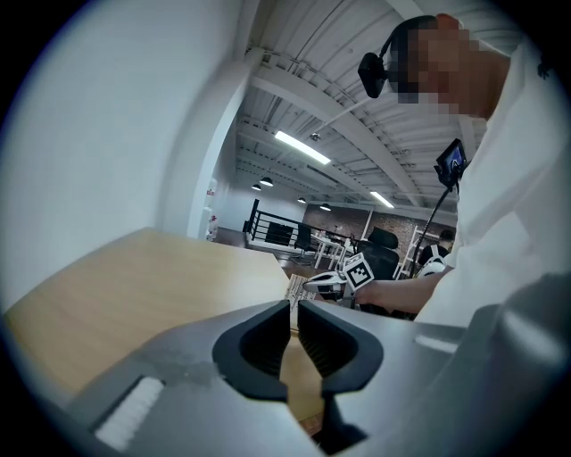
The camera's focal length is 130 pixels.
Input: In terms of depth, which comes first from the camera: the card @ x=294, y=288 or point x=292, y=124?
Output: The card @ x=294, y=288.
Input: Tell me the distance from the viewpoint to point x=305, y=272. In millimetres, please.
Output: 2816 mm.
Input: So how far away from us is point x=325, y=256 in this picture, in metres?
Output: 4.492 m.
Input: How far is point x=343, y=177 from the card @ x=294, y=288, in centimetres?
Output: 442.2 cm.
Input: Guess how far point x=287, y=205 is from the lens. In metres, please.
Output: 4.755 m.
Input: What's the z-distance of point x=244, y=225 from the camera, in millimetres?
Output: 4722 mm.
